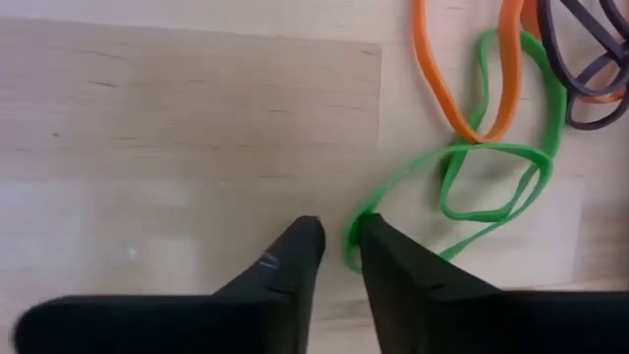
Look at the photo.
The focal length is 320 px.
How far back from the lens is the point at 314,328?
Depth: 0.096 meters.
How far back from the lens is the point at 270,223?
Depth: 0.087 meters.
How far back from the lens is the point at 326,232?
Depth: 0.091 meters.
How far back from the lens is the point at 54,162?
Depth: 0.074 meters.
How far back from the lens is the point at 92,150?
Depth: 0.075 meters.
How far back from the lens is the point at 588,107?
Depth: 0.103 meters.
